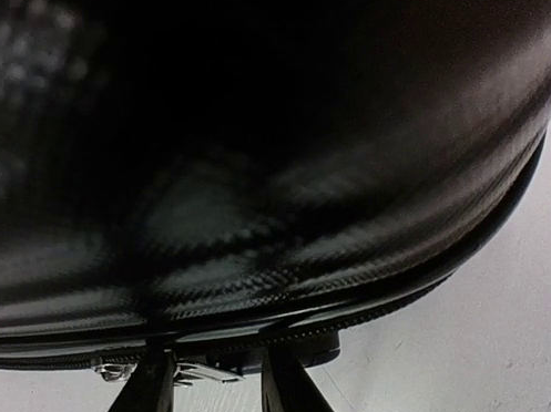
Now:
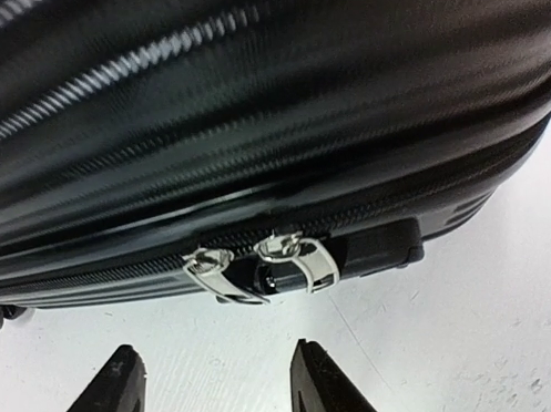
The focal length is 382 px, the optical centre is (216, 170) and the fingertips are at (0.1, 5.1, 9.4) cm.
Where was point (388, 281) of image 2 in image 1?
[371, 332]
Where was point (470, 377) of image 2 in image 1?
out of view
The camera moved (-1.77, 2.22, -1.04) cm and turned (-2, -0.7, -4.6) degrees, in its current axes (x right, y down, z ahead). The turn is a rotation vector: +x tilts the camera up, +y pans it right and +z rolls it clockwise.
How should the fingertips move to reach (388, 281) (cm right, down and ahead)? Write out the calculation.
Match in image 1: (371, 332)
Lens distortion: too large to triangulate
Depth ≈ 18.3 cm
Right of the camera ≈ 9.1 cm
Down from the camera ≈ 5.9 cm
From the fingertips = (right, down, depth) − fingertips = (9.1, 5.9, 18.3) − (0.1, 5.1, 9.4) = (9.0, 0.8, 8.9) cm
Between the fingers? no
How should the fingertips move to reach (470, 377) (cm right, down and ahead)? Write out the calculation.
Match in image 1: out of view, so can't triangulate
Depth ≈ 14.3 cm
Right of the camera ≈ 12.7 cm
Down from the camera ≈ 10.4 cm
From the fingertips = (right, down, depth) − fingertips = (12.7, 10.4, 14.3) − (0.1, 5.1, 9.4) = (12.6, 5.3, 4.9) cm
Between the fingers? no
